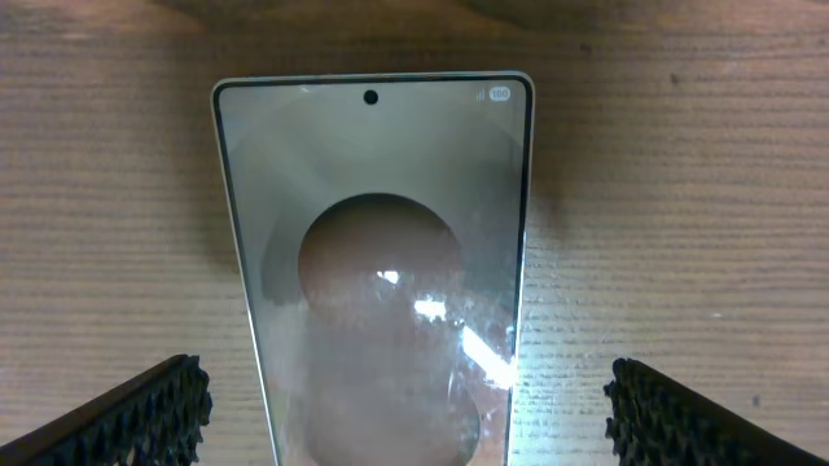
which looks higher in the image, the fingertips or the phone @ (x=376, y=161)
The phone @ (x=376, y=161).
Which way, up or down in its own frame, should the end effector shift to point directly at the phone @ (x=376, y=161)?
Up.
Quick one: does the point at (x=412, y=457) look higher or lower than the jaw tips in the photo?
Lower.
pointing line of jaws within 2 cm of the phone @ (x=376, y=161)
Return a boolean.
False
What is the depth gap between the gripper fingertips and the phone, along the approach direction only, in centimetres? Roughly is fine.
3 cm.
